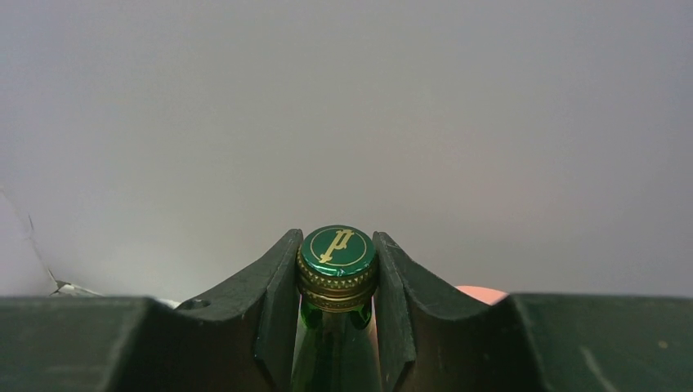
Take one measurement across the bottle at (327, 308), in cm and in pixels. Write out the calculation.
True size ≈ 2.5 cm
Endpoints: (300, 308), (372, 308)
Apparent size = 372 − 300 = 72 px
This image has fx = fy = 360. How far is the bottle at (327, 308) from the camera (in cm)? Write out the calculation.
Distance = focal length × true size / apparent size = 360 × 2.5 / 72 = 12.5 cm
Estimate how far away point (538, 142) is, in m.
0.331
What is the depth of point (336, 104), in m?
0.373
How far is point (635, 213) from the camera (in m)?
0.331
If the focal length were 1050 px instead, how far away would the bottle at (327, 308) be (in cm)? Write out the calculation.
Distance = focal length × true size / apparent size = 1050 × 2.5 / 72 = 36.5 cm
